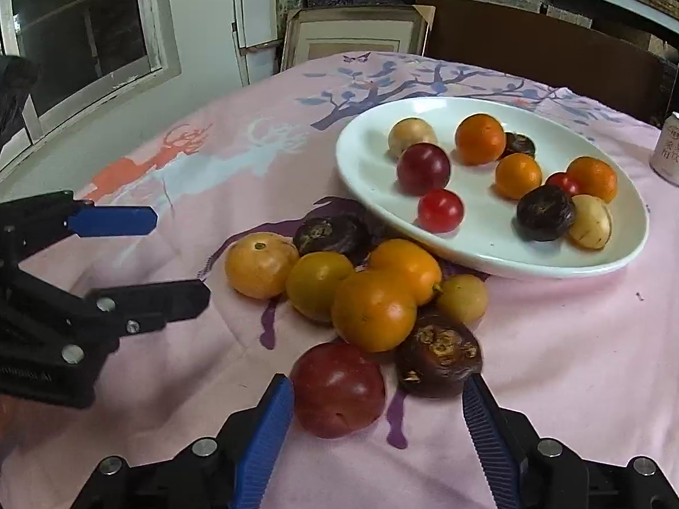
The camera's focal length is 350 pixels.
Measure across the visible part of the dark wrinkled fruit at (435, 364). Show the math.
Real size ≈ 4.1 cm
Opposite edges: (414, 395), (463, 324)
Apparent size = √((463 - 414)² + (395 - 324)²) = 86 px
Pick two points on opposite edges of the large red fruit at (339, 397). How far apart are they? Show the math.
Real size ≈ 3.8 cm
Opposite edges: (324, 343), (349, 434)
Apparent size = √((349 - 324)² + (434 - 343)²) = 94 px
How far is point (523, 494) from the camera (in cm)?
6.4
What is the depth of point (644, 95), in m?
0.728
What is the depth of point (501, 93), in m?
0.449
